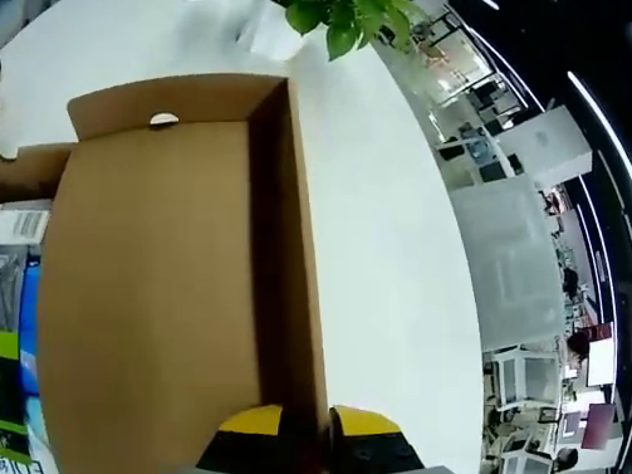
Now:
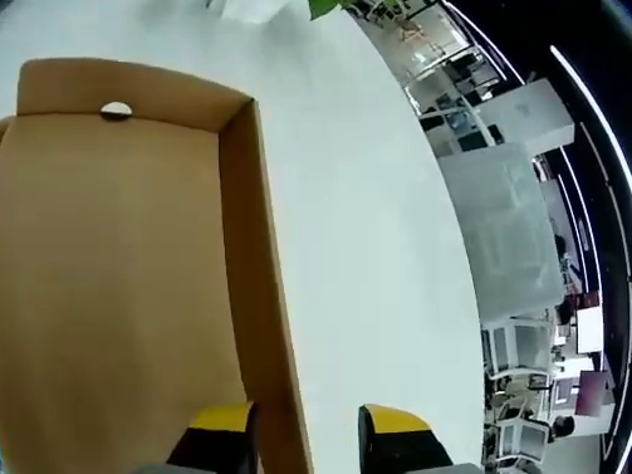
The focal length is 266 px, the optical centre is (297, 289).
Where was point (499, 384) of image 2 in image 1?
[505, 415]
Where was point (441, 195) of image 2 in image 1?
[449, 227]
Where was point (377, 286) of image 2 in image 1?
[376, 309]
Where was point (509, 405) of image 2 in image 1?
[515, 437]
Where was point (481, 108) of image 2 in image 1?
[501, 137]
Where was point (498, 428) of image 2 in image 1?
[502, 459]
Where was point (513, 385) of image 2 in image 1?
[521, 417]
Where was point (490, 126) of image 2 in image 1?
[510, 155]
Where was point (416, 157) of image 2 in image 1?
[426, 191]
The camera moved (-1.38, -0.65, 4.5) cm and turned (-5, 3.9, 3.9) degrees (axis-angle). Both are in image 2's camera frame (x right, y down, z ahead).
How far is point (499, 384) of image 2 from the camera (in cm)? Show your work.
Match in image 1: (505, 415)
Lens distortion: too large to triangulate
Depth by eye: about 208.4 cm
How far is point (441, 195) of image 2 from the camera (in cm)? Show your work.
Match in image 1: (449, 227)
Lens distortion: too large to triangulate
Depth by eye: about 51.0 cm
